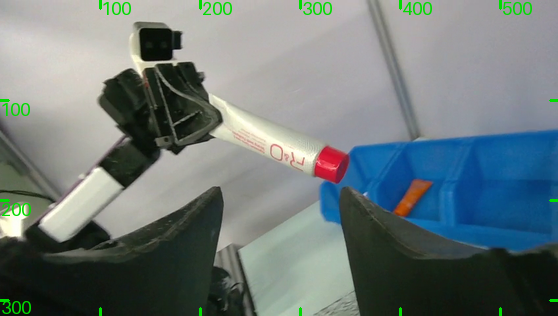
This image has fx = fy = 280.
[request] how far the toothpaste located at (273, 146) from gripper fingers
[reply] 9.8 cm
